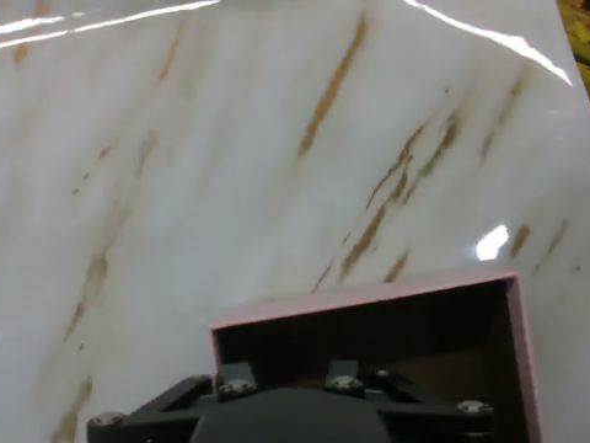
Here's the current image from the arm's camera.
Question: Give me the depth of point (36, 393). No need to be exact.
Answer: It's roughly 32 centimetres from the lens.

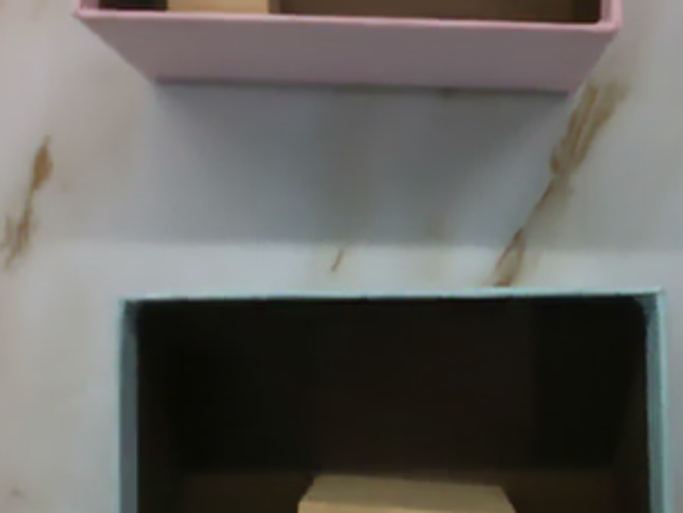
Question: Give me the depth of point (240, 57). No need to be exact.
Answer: It's roughly 31 centimetres from the lens.

